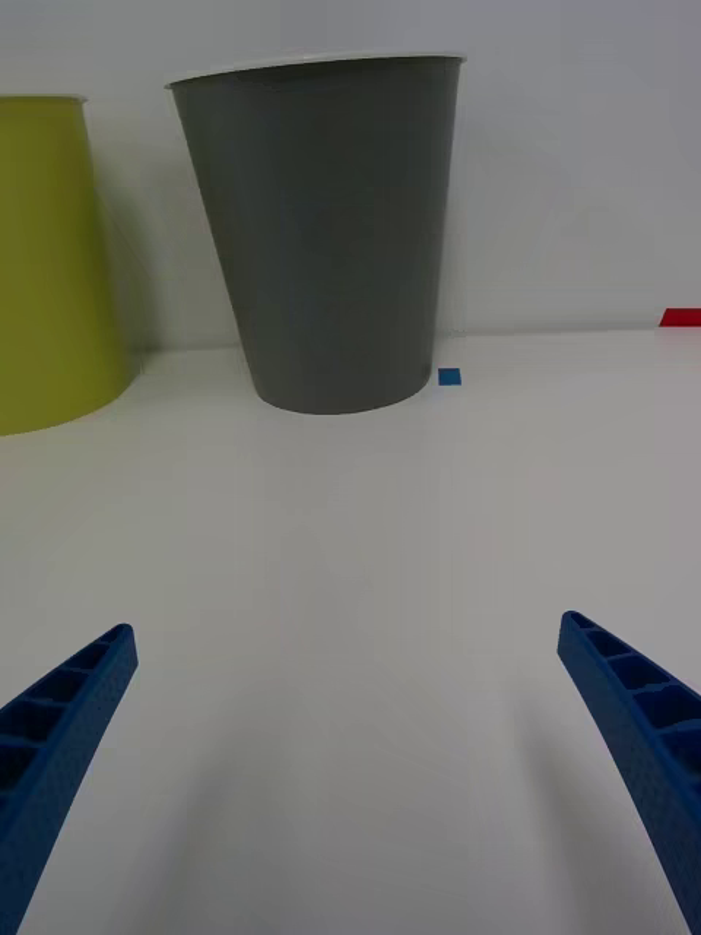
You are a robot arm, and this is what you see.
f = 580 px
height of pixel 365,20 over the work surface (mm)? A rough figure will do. 263
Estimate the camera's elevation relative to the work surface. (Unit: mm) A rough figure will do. 197
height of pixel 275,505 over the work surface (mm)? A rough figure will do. 0
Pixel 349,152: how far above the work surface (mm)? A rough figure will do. 181
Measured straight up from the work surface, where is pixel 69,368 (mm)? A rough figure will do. 43
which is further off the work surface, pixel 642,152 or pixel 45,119 pixel 45,119
